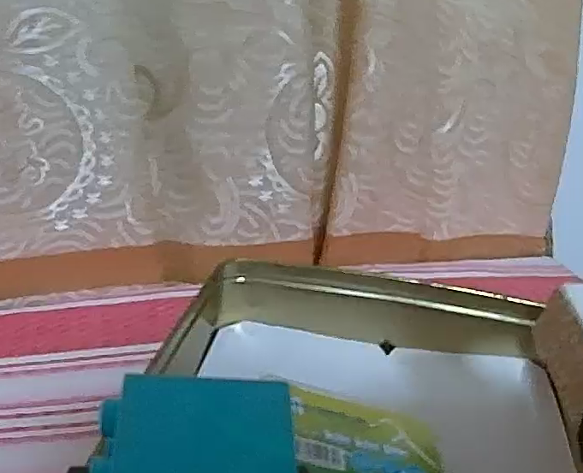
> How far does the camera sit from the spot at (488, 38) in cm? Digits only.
36.6
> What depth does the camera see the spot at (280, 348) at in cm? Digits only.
27.8
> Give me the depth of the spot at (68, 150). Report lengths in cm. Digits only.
30.0
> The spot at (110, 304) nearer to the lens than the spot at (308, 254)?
Yes
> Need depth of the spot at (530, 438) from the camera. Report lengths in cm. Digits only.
22.5
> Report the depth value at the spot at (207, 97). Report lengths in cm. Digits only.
32.9
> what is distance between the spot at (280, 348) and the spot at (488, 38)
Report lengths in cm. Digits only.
28.4
